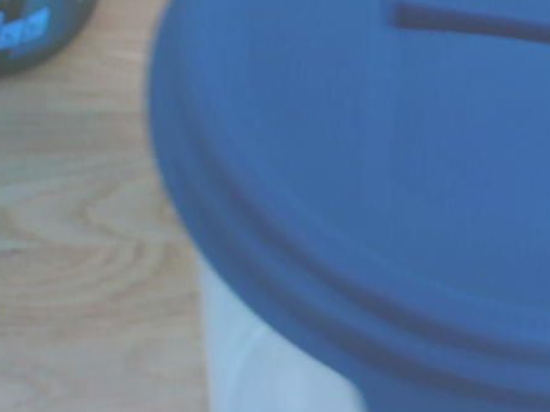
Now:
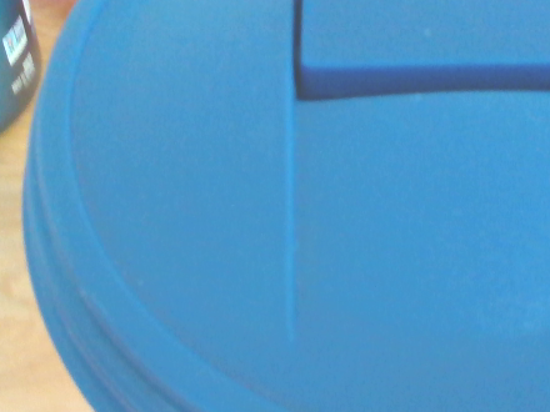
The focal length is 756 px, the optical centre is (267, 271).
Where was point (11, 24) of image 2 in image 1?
out of view
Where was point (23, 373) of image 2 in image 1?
[109, 304]
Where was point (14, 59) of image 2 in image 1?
out of view
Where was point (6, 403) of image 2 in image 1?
[94, 335]
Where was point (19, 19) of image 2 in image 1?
out of view
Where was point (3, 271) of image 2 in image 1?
[78, 196]
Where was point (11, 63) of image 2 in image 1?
out of view
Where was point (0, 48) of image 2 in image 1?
out of view
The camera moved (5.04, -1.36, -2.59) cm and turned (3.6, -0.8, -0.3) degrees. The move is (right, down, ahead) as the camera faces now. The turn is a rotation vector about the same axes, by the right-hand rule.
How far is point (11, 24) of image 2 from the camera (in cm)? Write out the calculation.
Same point in image 1: out of view, so can't triangulate
Depth ≈ 39.0 cm
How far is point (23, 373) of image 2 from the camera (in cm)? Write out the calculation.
Same point in image 1: (109, 304)
Lens distortion: small
Without the rotation = (109, 304) rotated by (-3.6, 0.8, 0.3) degrees = (119, 351)
Disparity in x = 119 − 23 = 96 px
Pixels from centre = 119 − 267 = -148 px
Depth = (focal length × move right − pixels from centre × move ahead) / disparity = (756 × 5.04 − (-148) × (-2.59)) / 96 = (3810.24 − 383.32) / 96 = 3426.92 / 96 = 35.7 cm
